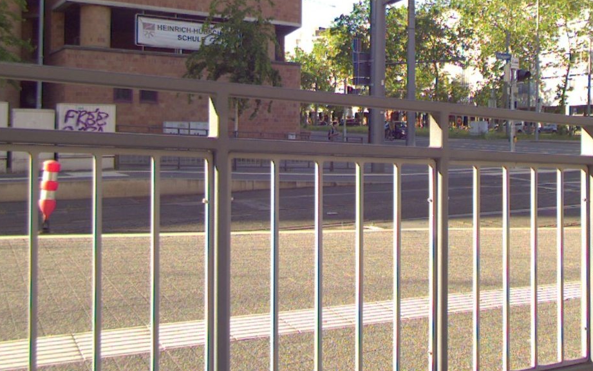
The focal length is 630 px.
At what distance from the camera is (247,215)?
8916mm

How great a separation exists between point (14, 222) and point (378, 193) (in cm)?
603

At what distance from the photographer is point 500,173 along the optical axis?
15.9 metres

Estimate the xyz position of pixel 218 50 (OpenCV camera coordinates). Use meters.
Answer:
(-3.39, -5.63, 27.26)

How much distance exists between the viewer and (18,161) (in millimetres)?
13019

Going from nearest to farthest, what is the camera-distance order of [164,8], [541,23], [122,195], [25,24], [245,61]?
[122,195] < [245,61] < [164,8] < [25,24] < [541,23]

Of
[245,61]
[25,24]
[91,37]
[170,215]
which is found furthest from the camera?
[25,24]

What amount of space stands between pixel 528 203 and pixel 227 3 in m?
18.3

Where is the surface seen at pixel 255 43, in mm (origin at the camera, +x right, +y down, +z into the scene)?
(-1638, -5418, 24891)

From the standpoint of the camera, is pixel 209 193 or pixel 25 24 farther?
pixel 25 24

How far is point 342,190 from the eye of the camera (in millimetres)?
11969

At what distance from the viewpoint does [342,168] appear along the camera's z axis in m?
16.3

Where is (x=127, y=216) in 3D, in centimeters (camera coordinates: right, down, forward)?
(-228, 39, 880)

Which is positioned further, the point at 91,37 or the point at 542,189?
the point at 91,37

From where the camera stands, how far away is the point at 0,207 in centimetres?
943

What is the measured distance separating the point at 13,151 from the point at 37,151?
44 cm

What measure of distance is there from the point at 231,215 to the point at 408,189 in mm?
4403

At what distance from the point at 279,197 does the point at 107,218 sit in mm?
3191

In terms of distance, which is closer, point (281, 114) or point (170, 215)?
point (170, 215)

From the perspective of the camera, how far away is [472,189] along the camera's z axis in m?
12.5

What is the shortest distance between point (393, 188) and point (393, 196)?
789 millimetres

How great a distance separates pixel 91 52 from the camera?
2849cm

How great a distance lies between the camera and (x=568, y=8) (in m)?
58.2
